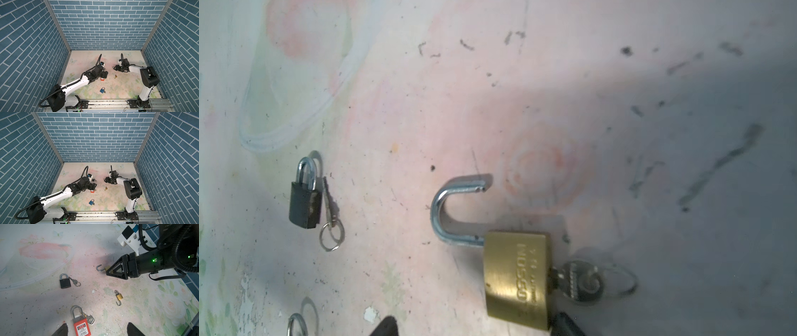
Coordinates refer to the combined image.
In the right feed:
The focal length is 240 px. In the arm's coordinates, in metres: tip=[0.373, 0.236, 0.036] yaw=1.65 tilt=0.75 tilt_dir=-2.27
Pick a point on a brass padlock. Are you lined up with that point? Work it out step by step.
Brass padlock: at (515, 277)
Spot straight below the gripper: (483, 316)
Gap right in the image: about 0.015 m
Gap up in the image: about 0.018 m
Image right, in the arm's axes = (cos(yaw), sin(yaw)) = (cos(1.65), sin(1.65)) = (-0.079, 0.997)
Image up, in the arm's axes = (-sin(yaw), cos(yaw)) = (-0.997, -0.079)
Move = gap right * image right + gap up * image up = 0.015 * (-0.079, 0.997) + 0.018 * (-0.997, -0.079) = (-0.019, 0.014) m
Target = tip + move = (0.373, 0.236) + (-0.019, 0.014) = (0.354, 0.250) m
Distance to move = sqrt((-0.019)^2 + 0.014^2) = 0.024 m
Lined up (within 0.02 m)? 0.024 >= 0.02, so no
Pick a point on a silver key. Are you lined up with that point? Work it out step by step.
Silver key: at (580, 283)
Spot straight below the gripper: (483, 316)
Gap right in the image: about 0.037 m
Gap up in the image: about 0.017 m
Image right, in the arm's axes = (cos(yaw), sin(yaw)) = (cos(1.65), sin(1.65)) = (-0.079, 0.997)
Image up, in the arm's axes = (-sin(yaw), cos(yaw)) = (-0.997, -0.079)
Move = gap right * image right + gap up * image up = 0.037 * (-0.079, 0.997) + 0.017 * (-0.997, -0.079) = (-0.020, 0.036) m
Target = tip + move = (0.373, 0.236) + (-0.020, 0.036) = (0.353, 0.272) m
Distance to move = sqrt((-0.020)^2 + 0.036^2) = 0.041 m
Lined up (within 0.02 m)? 0.041 >= 0.02, so no
